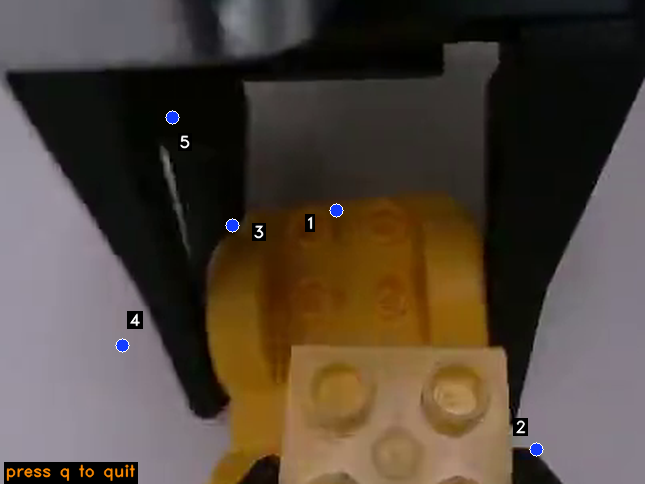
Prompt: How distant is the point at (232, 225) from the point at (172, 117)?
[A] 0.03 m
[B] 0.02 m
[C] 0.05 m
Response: A

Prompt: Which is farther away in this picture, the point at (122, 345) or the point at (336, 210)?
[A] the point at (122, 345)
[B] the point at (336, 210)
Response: A

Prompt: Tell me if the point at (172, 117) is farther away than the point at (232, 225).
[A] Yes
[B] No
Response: B

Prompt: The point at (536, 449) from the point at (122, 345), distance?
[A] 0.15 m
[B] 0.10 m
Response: B

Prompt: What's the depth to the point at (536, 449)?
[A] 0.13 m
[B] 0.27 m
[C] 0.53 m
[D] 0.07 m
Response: A

